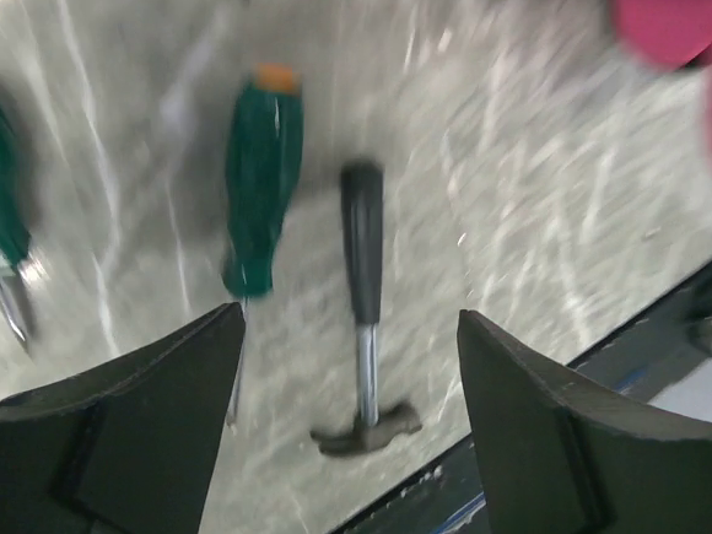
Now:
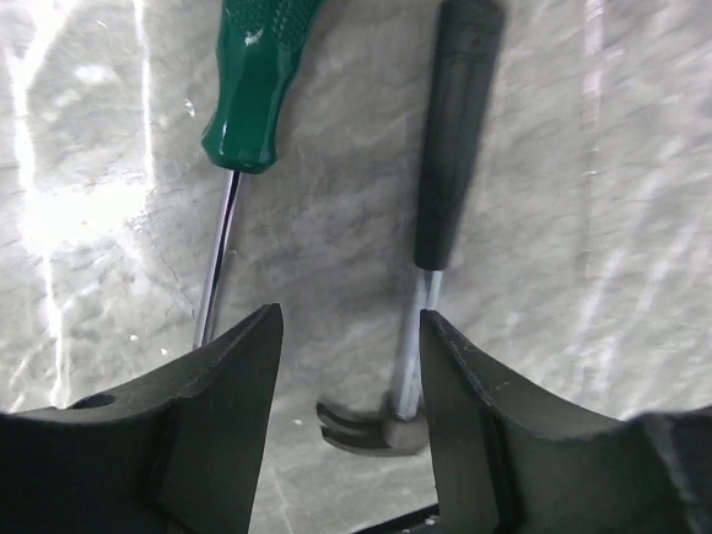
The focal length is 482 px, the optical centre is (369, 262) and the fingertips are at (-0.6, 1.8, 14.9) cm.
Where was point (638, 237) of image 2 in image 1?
[500, 266]
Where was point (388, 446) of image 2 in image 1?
[365, 447]
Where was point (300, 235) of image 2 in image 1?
[286, 321]
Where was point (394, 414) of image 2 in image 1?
[365, 424]
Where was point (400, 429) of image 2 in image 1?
[372, 432]
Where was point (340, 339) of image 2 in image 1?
[322, 381]
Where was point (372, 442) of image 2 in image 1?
[354, 447]
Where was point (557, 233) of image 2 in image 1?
[449, 278]
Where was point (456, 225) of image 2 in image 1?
[379, 293]
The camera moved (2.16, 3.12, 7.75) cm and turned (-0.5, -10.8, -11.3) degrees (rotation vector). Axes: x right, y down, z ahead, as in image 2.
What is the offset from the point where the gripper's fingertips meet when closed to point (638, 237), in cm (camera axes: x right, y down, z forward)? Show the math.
In image 1: (500, 266)
Lens distortion: small
Corrected for the turn = (500, 266) rotated by (0.5, 10.8, 11.3) degrees = (600, 299)
Parallax in y = 299 - 237 = 62 px
Pixels from centre = 299 - 262 = 37 px
Depth = (focal length · move down - pixels from centre · move ahead) / parallax = (482 · 3.12 - 37 · 7.75) / 62 = (1503.84 - 286.75) / 62 = 1217.09 / 62 = 19.6 cm
Right of the camera = (x - centre x) · depth / focal length = (638 - 369) · 19.6 / 482 = 10.9 cm
Down from the camera = (y - centre y) · depth / focal length = (237 - 262) · 19.6 / 482 = -1.0 cm
Offset = (right, down, depth) - fingertips = (10.9, -1.0, 19.6) - (-0.6, 1.8, 14.9) = (11.5, -2.8, 4.7) cm
Between the fingers? no
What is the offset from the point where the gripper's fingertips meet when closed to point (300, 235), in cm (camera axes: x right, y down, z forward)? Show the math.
In image 1: (286, 321)
Lens distortion: small
Corrected for the turn = (286, 321) rotated by (0.5, 10.8, 11.3) degrees = (368, 308)
Parallax in y = 308 - 235 = 73 px
Pixels from centre = 308 - 262 = 46 px
Depth = (focal length · move down - pixels from centre · move ahead) / parallax = (482 · 3.12 - 46 · 7.75) / 73 = (1503.84 - 356.5) / 73 = 1147.34 / 73 = 15.7 cm
Right of the camera = (x - centre x) · depth / focal length = (300 - 369) · 15.7 / 482 = -2.2 cm
Down from the camera = (y - centre y) · depth / focal length = (235 - 262) · 15.7 / 482 = -0.9 cm
Offset = (right, down, depth) - fingertips = (-2.2, -0.9, 15.7) - (-0.6, 1.8, 14.9) = (-1.6, -2.7, 0.8) cm
Between the fingers? no
